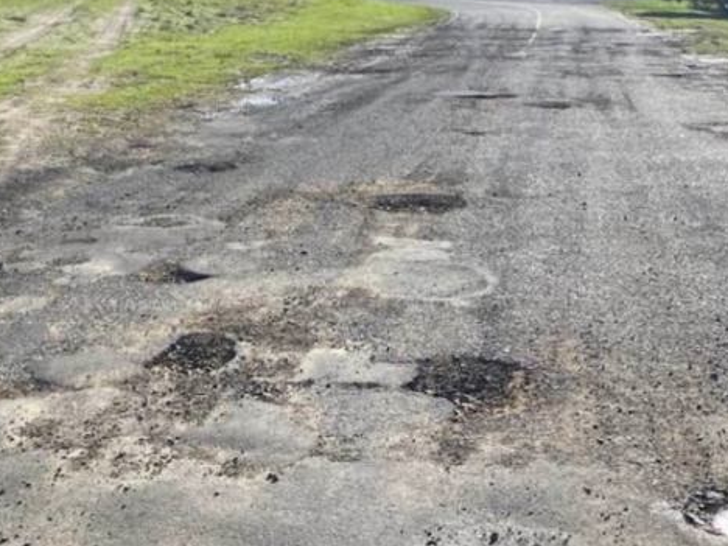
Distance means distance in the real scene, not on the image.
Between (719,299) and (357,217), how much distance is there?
116 inches

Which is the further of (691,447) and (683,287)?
(683,287)

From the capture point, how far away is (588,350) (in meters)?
5.37

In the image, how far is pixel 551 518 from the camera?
3798mm

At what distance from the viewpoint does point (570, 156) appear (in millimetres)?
10739

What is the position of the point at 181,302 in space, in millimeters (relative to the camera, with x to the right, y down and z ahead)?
(-1036, 168, 6104)

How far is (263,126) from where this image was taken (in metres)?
12.6

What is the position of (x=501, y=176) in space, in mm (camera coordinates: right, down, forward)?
(1245, -872, 9694)

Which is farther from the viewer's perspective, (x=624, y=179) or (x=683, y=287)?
(x=624, y=179)

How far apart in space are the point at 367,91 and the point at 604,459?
41.3 ft

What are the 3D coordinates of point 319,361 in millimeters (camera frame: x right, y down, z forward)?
(-215, 431, 5208)

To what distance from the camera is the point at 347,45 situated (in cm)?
2490

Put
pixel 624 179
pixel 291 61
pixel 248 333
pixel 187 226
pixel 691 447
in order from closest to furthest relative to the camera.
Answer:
pixel 691 447 → pixel 248 333 → pixel 187 226 → pixel 624 179 → pixel 291 61

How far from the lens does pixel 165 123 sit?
12622 mm

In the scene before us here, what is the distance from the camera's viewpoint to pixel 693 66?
829 inches

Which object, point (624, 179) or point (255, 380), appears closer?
point (255, 380)

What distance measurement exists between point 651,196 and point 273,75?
1039 centimetres

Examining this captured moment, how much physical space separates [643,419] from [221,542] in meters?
1.94

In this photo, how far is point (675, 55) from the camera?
23821mm

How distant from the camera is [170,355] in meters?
5.30

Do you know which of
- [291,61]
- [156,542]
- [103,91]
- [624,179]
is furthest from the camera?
[291,61]

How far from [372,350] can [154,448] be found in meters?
1.38

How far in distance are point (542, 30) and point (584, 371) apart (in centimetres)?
2838
